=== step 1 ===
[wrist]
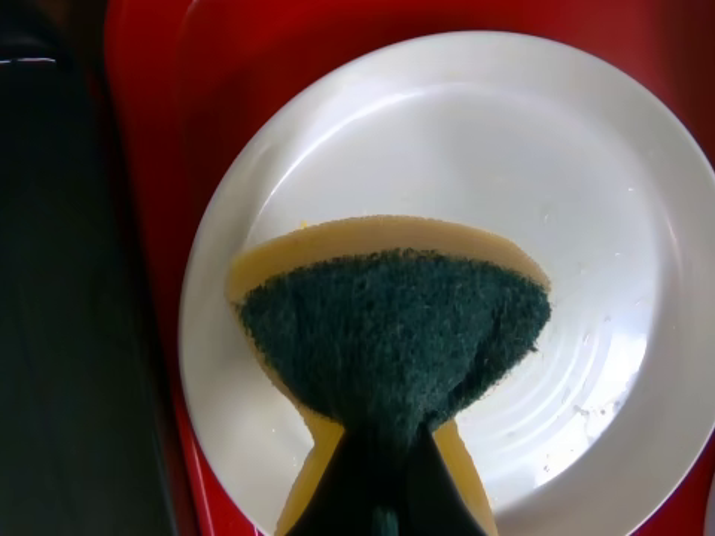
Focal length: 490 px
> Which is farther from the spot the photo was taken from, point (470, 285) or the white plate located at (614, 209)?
The white plate located at (614, 209)
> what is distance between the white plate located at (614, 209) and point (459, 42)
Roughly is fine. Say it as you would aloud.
Three inches
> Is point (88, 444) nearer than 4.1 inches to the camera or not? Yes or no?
No
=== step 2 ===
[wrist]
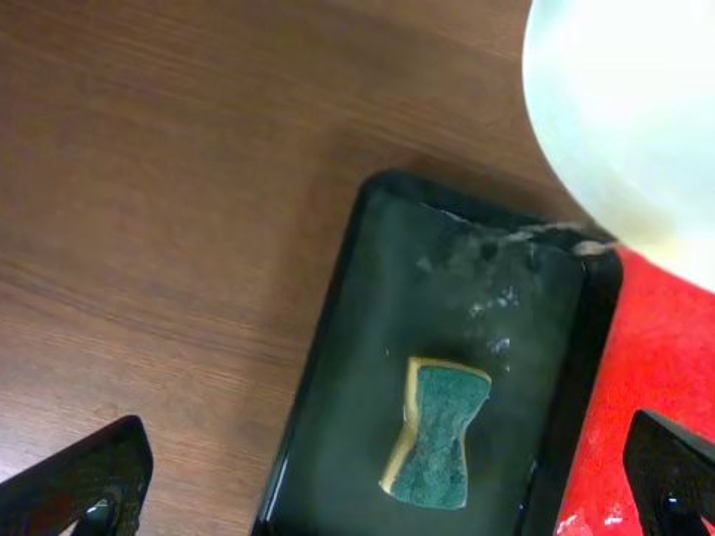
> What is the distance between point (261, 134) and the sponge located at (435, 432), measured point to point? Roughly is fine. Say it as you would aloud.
Nine inches
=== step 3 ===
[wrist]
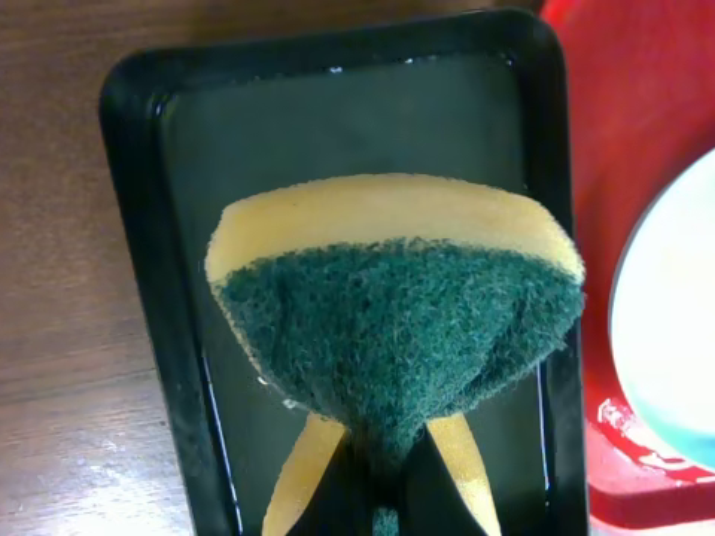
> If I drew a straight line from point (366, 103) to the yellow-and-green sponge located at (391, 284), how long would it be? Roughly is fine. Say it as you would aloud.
Seven inches
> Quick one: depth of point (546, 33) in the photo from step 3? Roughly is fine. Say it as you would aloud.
Seven inches
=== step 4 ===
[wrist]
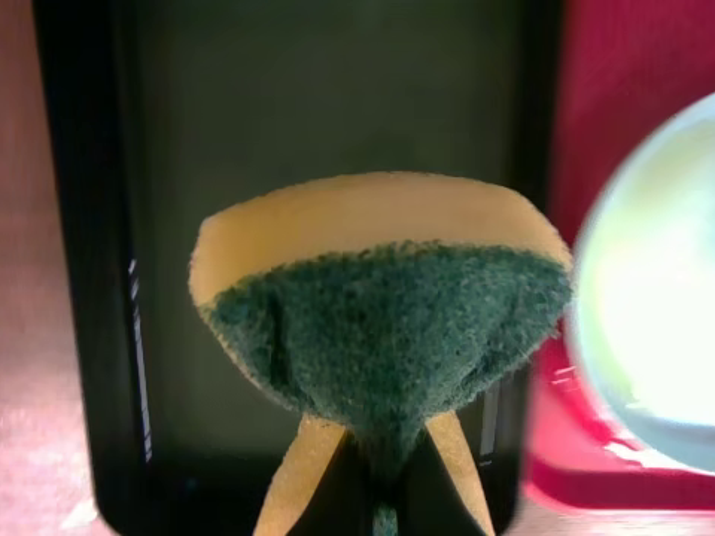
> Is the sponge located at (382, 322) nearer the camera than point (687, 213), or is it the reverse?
The sponge located at (382, 322)
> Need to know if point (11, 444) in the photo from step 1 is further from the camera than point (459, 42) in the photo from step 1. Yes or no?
Yes
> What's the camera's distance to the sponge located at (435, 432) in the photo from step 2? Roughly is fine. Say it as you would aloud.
Twelve inches
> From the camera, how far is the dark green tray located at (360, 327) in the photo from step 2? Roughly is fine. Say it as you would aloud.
Thirteen inches
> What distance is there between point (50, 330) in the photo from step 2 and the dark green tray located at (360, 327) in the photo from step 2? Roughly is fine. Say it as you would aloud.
Eight inches
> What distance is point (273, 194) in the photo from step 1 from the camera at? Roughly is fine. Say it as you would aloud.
Six inches
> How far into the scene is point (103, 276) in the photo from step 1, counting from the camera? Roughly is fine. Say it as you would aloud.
Six inches
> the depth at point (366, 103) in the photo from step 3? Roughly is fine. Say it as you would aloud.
Nine inches
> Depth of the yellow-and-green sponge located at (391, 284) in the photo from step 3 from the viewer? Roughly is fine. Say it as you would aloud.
Three inches
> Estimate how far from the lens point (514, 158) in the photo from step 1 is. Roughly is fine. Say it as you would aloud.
Six inches
